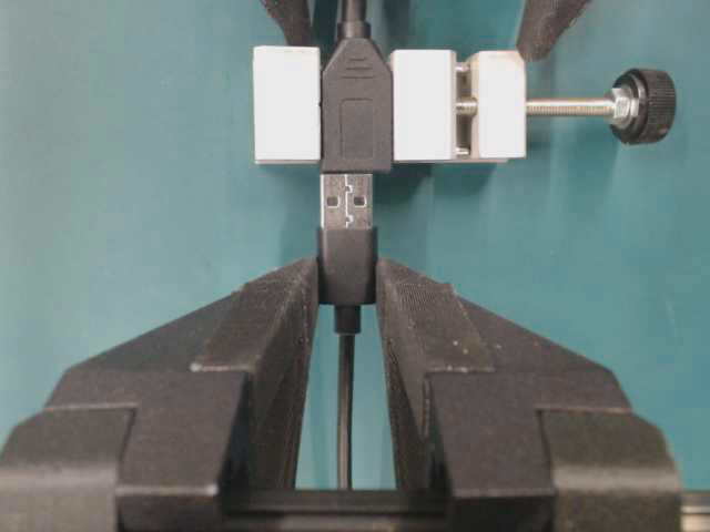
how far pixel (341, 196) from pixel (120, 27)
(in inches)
Roughly 2.6 inches in a straight line.
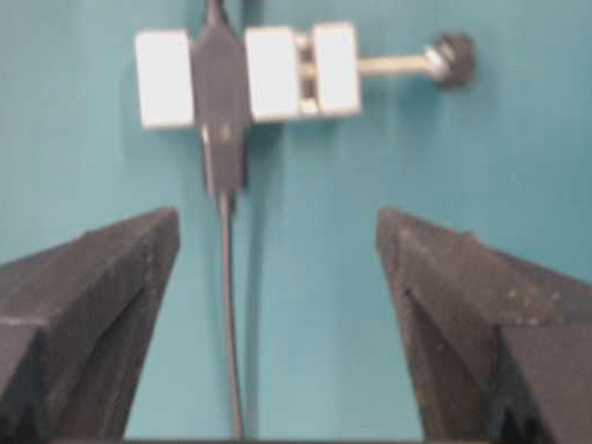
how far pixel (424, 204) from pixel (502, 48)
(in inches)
Roughly 2.3 inches in a straight line.
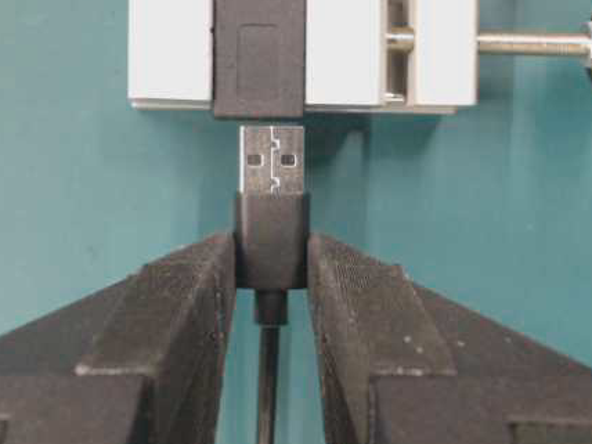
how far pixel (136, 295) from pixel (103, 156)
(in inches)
Roughly 2.7 inches in a straight line.
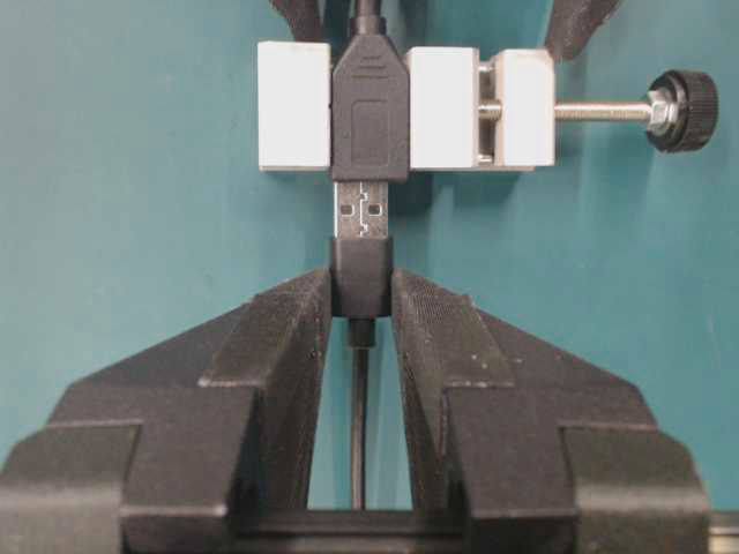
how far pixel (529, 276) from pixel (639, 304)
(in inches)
Roughly 1.1 inches in a straight line.
